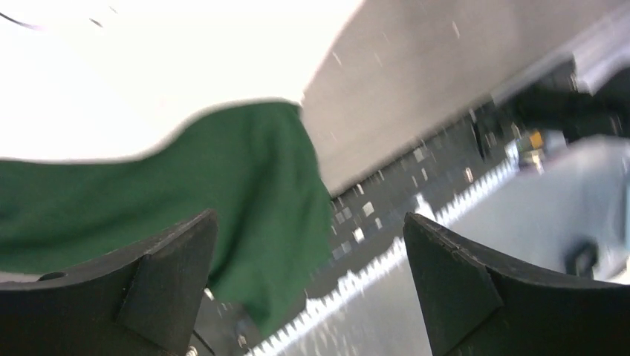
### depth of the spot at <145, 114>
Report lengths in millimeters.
257 millimeters

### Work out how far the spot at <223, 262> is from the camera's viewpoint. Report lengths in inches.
12.3 inches

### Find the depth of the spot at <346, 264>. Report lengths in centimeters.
38.7 centimeters

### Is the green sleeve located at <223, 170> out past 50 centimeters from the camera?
no

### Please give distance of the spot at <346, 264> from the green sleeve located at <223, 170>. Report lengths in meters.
0.191 meters

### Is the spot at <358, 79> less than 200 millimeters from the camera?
no

